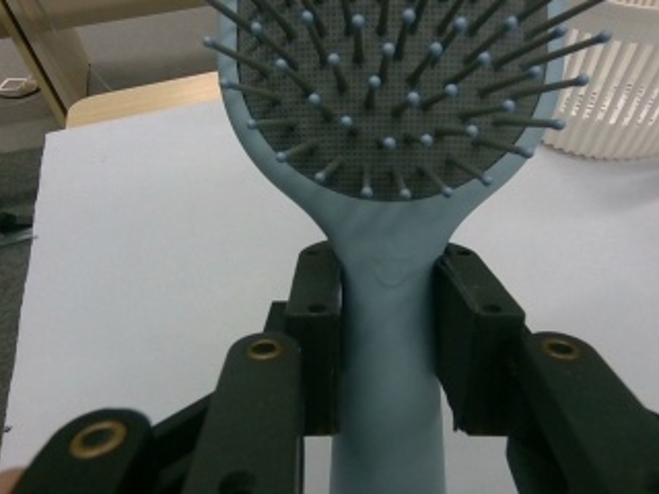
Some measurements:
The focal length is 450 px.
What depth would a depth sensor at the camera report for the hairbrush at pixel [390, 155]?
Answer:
Looks like 8.2 cm.
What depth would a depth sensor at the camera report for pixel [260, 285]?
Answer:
Looks like 23.6 cm.
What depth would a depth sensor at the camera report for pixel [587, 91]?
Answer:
Looks like 26.5 cm.
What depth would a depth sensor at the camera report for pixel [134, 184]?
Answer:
Looks like 30.4 cm.
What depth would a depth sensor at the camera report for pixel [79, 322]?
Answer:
Looks like 22.8 cm.
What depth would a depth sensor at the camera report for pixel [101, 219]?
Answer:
Looks like 28.1 cm.
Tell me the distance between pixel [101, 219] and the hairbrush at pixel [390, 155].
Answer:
It comes to 25.1 cm.
